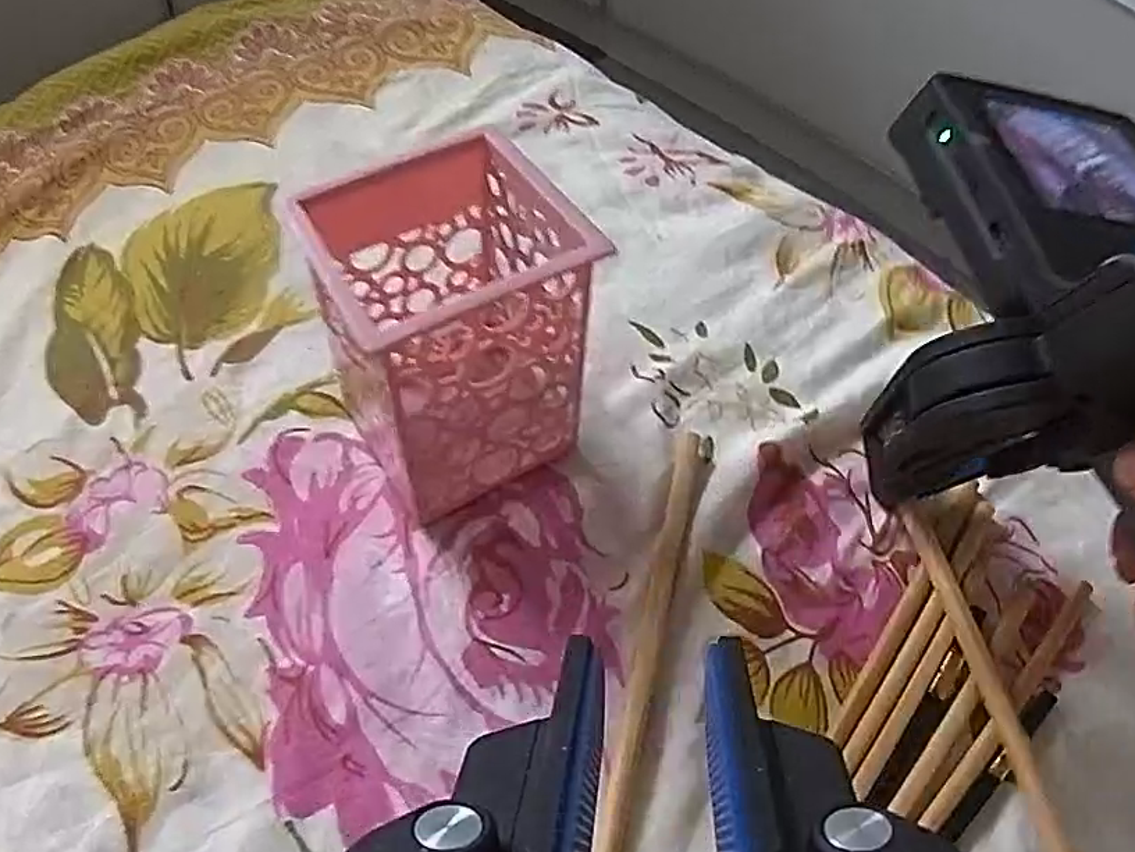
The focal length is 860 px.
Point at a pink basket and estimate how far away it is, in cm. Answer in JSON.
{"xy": [448, 263], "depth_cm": 29.0}
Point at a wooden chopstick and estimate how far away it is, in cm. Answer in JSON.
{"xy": [696, 453], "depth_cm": 32.3}
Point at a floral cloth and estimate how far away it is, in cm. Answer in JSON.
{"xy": [53, 590], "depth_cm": 25.3}
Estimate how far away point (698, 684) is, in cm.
27.2
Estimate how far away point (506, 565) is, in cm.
28.9
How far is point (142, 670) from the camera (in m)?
0.246
